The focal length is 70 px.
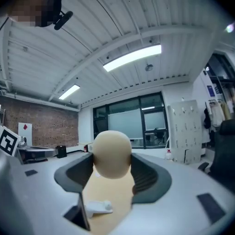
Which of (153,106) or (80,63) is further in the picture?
(153,106)

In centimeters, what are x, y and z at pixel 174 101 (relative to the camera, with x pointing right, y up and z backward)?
(194.5, 54.2, -198.3)

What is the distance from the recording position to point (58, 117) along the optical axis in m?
2.769

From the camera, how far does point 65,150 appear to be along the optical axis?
2.467m

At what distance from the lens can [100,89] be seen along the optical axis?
8.510ft

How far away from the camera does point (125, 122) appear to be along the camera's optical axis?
2.950 meters

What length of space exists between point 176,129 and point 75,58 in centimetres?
302.0

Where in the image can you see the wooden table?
(107, 198)

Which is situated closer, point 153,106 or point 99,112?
point 153,106

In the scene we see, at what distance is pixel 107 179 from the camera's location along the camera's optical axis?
52.1 centimetres

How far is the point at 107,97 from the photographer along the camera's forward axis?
3006mm

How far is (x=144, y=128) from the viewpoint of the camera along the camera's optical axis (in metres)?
2.571

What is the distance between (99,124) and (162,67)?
348.6cm

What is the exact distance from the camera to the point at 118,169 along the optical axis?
0.083 metres

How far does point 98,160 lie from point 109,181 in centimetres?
66.0

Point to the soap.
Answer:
[112, 154]

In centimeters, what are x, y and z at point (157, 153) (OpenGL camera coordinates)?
(143.4, -128.8, -213.7)

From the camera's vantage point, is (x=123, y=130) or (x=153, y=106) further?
(x=123, y=130)

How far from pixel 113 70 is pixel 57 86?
1890mm
